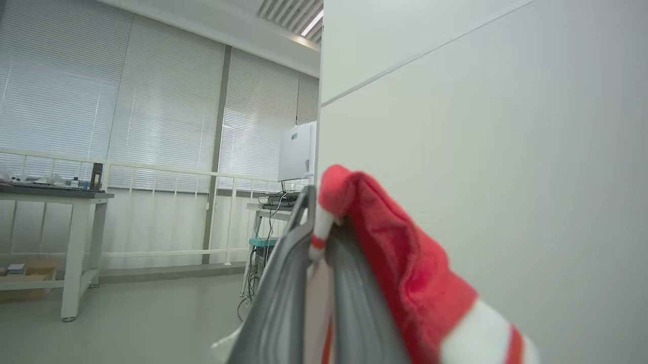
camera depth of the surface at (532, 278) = 467 millimetres.
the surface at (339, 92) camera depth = 1047 millimetres.
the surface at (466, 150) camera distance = 609 millimetres.
